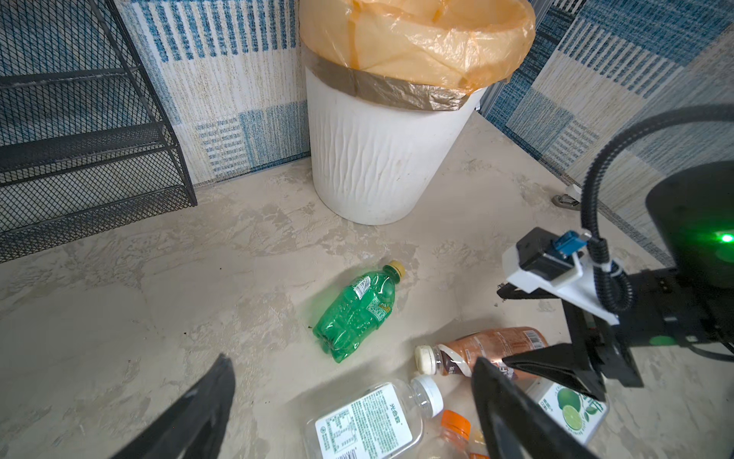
Side of the white plastic bottle near 373,426 the gripper is on (as seen in the image): left
Shifting the bin near 403,62 onto where the white plastic bottle near 373,426 is means going, along the camera's axes, 2.5 centimeters to the left, 33.8 centimeters down and 3.9 centimeters forward.
